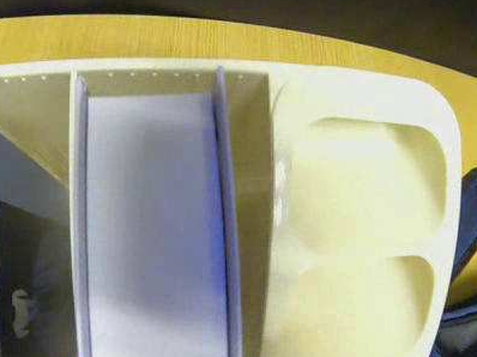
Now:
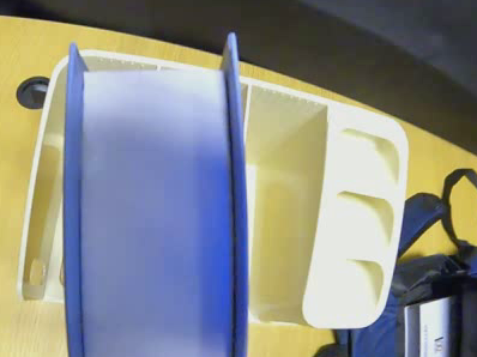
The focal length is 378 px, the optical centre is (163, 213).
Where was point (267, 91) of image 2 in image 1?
[118, 69]
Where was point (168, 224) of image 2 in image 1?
moved
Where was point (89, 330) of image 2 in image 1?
moved
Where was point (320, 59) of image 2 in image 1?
out of view
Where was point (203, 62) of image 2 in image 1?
[114, 30]
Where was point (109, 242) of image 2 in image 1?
moved
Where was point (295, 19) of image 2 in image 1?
out of view
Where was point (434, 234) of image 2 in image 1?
out of view
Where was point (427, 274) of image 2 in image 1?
out of view
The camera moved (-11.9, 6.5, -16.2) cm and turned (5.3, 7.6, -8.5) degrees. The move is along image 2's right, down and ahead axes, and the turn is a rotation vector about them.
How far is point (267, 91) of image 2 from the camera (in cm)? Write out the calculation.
Match in image 1: (118, 69)
Lens distortion: too large to triangulate
Estimated depth ≈ 30.6 cm
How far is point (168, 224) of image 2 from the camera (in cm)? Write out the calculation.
Match in image 1: it moved, so can't triangulate
Estimated depth ≈ 9.8 cm
